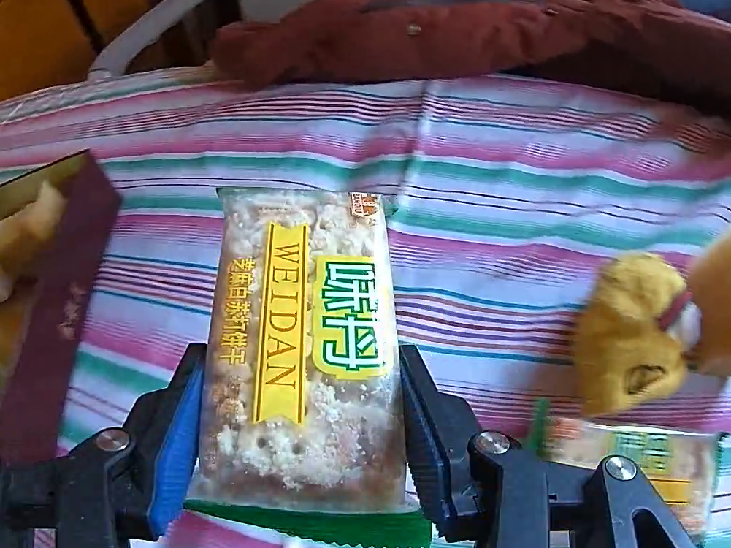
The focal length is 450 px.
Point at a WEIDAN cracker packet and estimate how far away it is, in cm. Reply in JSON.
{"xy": [303, 346], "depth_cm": 10.5}
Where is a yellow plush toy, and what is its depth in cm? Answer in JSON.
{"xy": [632, 339], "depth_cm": 15.0}
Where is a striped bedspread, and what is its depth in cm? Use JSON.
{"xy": [559, 178], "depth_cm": 25.6}
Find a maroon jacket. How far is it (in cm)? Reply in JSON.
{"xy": [559, 17], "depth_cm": 28.7}
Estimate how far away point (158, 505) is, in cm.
6.6
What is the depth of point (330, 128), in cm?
34.3
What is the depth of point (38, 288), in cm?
23.4
